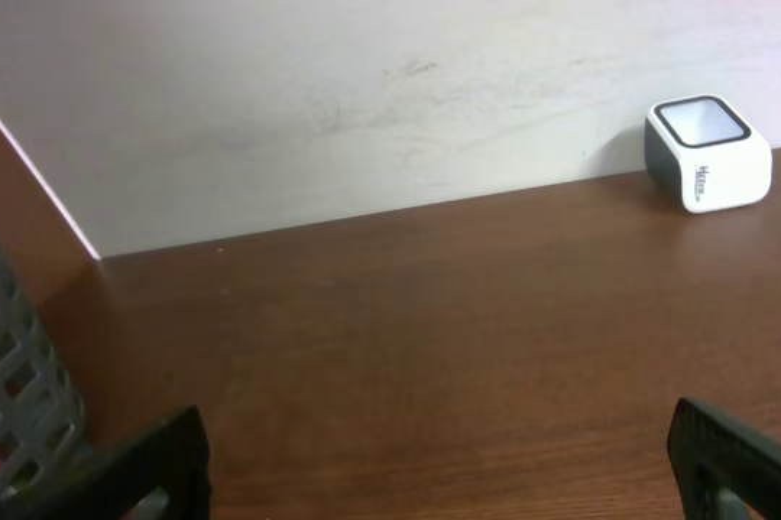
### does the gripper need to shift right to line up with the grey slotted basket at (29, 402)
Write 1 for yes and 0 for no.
0

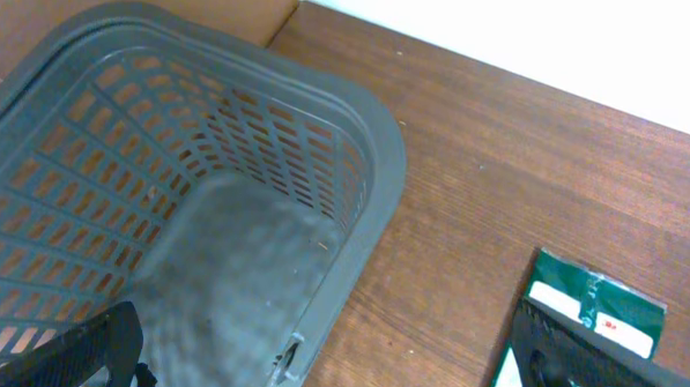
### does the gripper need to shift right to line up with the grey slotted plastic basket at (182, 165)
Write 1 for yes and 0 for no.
0

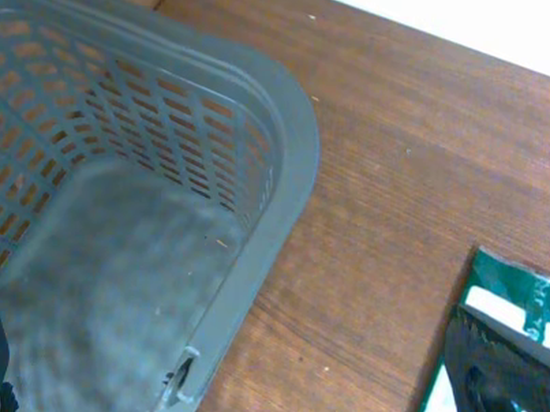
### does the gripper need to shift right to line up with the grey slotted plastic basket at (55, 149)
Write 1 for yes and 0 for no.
0

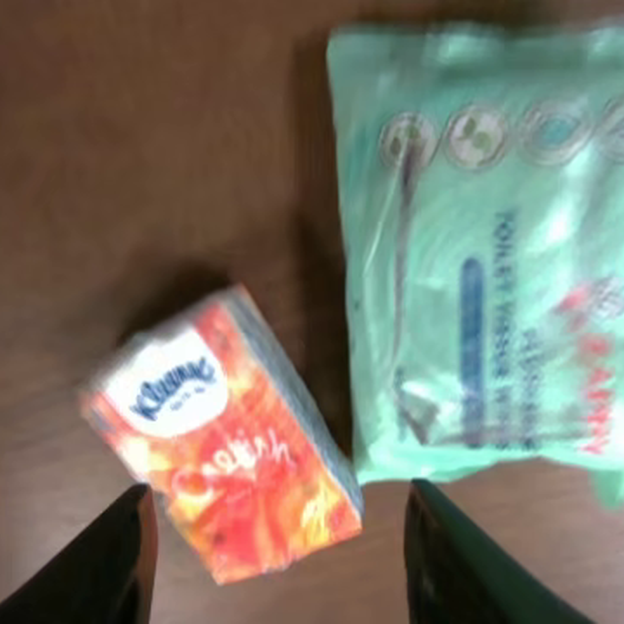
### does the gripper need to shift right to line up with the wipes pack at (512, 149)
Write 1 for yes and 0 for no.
1

